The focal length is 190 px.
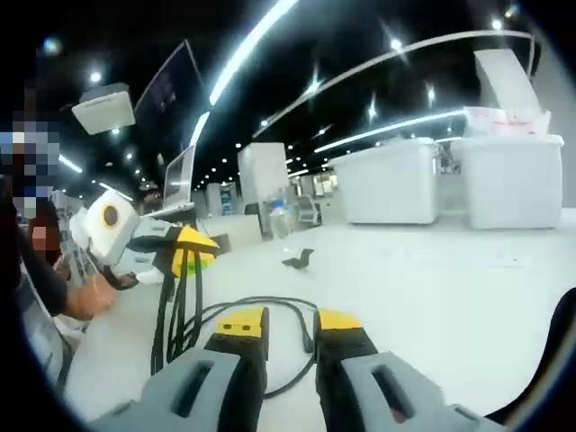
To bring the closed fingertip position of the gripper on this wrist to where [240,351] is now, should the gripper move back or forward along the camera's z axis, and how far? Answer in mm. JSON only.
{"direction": "back", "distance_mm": 69}

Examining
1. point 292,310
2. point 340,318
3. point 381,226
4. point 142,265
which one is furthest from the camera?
point 381,226

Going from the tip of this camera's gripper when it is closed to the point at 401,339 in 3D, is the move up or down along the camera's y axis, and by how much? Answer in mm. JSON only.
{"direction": "down", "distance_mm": 60}

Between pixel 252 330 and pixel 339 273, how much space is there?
270 millimetres

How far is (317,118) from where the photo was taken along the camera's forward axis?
412.3cm

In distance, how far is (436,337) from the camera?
113 mm

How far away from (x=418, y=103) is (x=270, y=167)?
4150 mm

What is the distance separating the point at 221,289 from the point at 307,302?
172 millimetres

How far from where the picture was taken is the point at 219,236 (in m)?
1.884

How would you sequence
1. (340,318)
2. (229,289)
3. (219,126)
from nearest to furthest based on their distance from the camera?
(340,318) < (229,289) < (219,126)

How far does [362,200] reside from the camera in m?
0.678

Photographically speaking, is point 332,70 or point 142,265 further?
point 332,70

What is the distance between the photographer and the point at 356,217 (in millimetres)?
721

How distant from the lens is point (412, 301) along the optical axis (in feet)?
0.612

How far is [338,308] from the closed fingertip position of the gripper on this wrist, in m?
0.113

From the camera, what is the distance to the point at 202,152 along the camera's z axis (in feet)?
15.977

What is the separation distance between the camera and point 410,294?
0.659 ft

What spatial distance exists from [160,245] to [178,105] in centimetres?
70.8

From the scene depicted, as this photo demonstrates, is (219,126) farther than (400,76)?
Yes

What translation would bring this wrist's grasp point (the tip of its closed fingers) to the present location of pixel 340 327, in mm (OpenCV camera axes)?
(10, -2, -48)

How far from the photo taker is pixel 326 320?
0.087 metres

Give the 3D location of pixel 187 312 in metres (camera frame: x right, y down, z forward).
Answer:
(-0.165, 0.145, 0.226)

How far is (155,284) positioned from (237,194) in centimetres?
541.5

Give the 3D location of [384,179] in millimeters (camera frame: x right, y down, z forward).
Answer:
(290, -123, 577)

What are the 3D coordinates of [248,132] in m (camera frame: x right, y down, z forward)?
(-1.193, -2.084, 4.303)

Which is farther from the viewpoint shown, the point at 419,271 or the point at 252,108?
the point at 252,108

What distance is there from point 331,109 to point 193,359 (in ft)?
14.708
